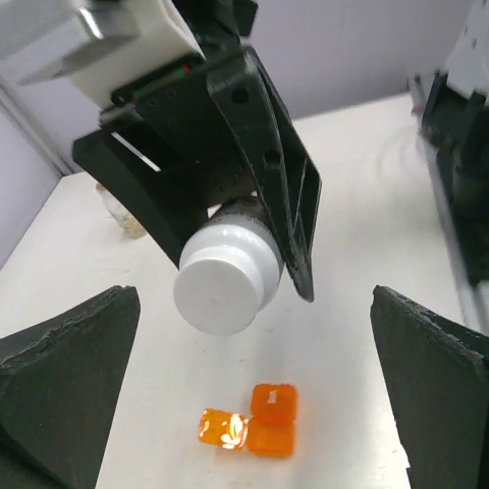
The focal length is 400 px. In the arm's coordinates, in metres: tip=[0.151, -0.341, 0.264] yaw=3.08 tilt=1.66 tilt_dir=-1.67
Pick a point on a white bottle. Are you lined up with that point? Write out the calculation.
White bottle: pixel (229, 264)
Where the gripper would land if lowered vertically: (359, 478)
Offset right in the image ≈ -0.010 m
Offset up in the image ≈ 0.021 m
Image right, in the arm's axes = (cos(yaw), sin(yaw)) = (cos(3.08), sin(3.08)) = (-0.998, 0.062)
Image up, in the arm's axes = (-sin(yaw), cos(yaw)) = (-0.062, -0.998)
Move = offset right × image right + offset up × image up = -0.010 × (-0.998, 0.062) + 0.021 × (-0.062, -0.998) = (0.009, -0.022) m
New position = tip + move = (0.151, -0.341) + (0.009, -0.022) = (0.160, -0.363) m
Length of the move = √(0.009² + (-0.022)²) = 0.024 m
Lined up (within 0.02 m)? 0.024 ≥ 0.02, so no
